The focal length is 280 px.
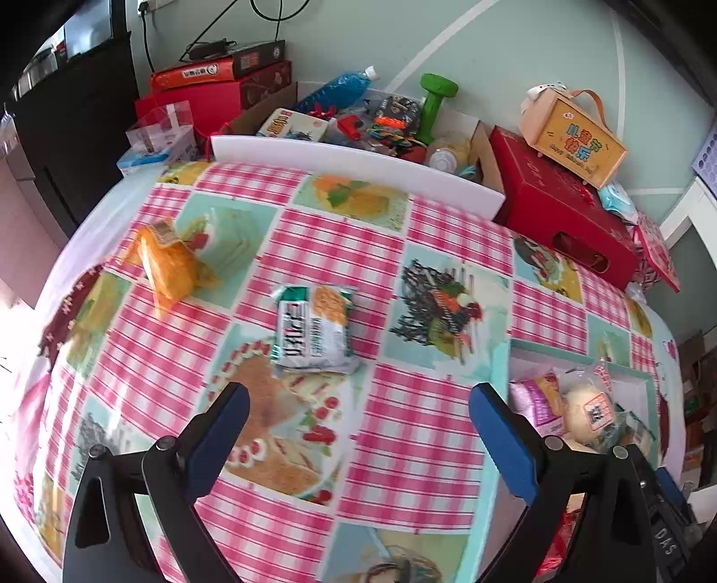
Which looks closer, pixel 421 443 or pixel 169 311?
pixel 421 443

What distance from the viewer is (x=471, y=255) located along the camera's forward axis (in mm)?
265

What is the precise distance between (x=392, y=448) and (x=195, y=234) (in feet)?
0.88

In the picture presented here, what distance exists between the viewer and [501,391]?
18.8 cm

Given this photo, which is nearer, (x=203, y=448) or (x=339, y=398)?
(x=203, y=448)

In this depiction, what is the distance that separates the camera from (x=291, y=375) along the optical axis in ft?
0.66

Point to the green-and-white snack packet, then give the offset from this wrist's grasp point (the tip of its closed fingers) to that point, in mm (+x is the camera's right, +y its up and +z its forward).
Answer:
(313,329), offset (-31, 20, 61)

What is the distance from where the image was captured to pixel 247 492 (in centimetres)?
15.2

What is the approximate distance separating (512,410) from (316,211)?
0.838 ft

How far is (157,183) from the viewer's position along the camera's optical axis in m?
0.26

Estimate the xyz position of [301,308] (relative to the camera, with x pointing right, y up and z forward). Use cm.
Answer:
(-4.1, 0.0, 19.7)

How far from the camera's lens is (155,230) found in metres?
0.18

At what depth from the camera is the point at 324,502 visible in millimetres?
157

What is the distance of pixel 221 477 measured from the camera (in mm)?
154

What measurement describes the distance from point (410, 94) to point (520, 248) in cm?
41.8

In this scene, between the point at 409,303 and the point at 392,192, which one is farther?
the point at 392,192

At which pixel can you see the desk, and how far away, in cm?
[403,448], 18.3 cm

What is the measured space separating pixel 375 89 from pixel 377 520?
0.68 metres

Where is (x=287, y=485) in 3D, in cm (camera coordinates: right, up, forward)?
(-4.9, -12.4, 16.0)
